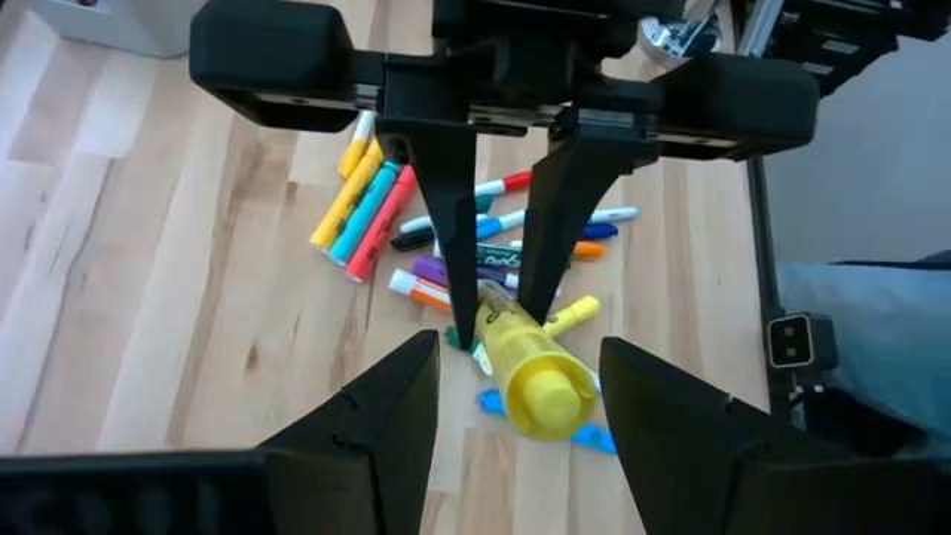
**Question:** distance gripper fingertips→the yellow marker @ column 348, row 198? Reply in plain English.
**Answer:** The fingertips are 0.330 m from the yellow marker @ column 348, row 198.

